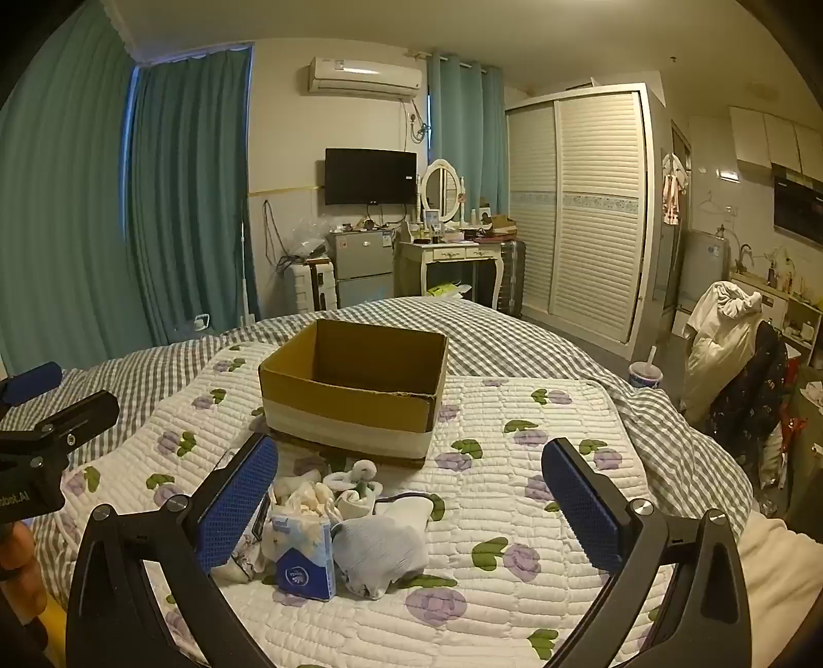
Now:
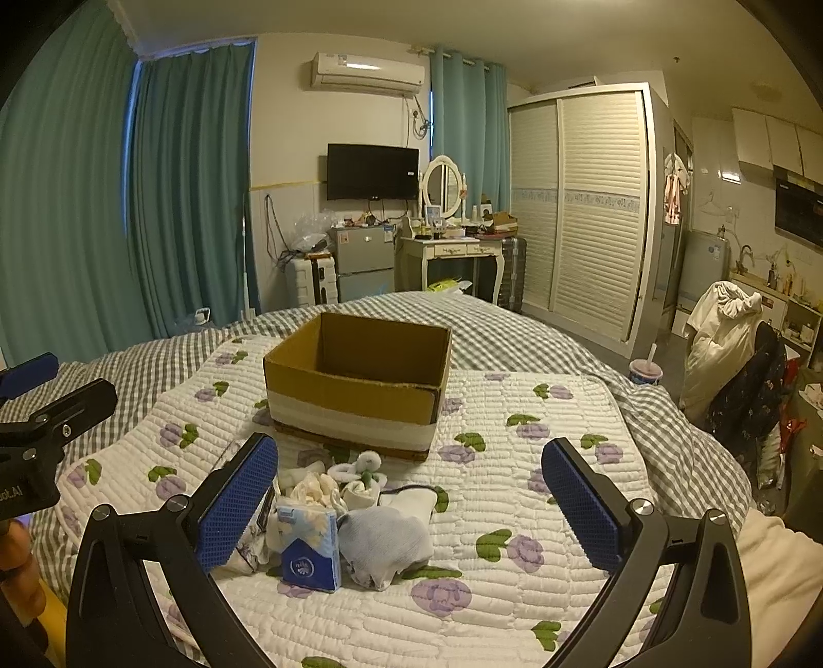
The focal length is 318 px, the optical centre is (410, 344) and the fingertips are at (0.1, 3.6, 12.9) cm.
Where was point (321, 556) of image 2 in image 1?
[315, 565]
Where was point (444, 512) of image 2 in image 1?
[440, 520]
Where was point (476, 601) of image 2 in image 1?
[471, 610]
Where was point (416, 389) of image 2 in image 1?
[411, 397]
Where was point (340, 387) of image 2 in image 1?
[335, 396]
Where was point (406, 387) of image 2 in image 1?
[401, 395]
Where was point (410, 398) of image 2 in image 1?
[405, 406]
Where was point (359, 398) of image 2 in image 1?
[354, 407]
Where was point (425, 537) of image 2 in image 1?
[420, 546]
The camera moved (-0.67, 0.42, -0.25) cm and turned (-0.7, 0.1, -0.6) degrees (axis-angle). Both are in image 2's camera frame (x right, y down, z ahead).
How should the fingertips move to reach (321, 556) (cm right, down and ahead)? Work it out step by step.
Same point in image 1: (315, 565)
Lens distortion: too large to triangulate
Depth by eye ≈ 20.4 cm
Right of the camera ≈ -7.0 cm
Down from the camera ≈ 16.8 cm
Offset = (right, down, depth) - fingertips = (-7.0, 16.8, 20.4) - (0.1, 3.6, 12.9) = (-7.1, 13.2, 7.5) cm
Between the fingers? no
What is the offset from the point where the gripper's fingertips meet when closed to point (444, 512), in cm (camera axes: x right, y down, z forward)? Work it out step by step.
Same point in image 1: (440, 520)
Lens distortion: too large to triangulate
Depth by eye ≈ 30.3 cm
Right of the camera ≈ 3.7 cm
Down from the camera ≈ 17.8 cm
Offset = (right, down, depth) - fingertips = (3.7, 17.8, 30.3) - (0.1, 3.6, 12.9) = (3.6, 14.2, 17.4) cm
Between the fingers? no
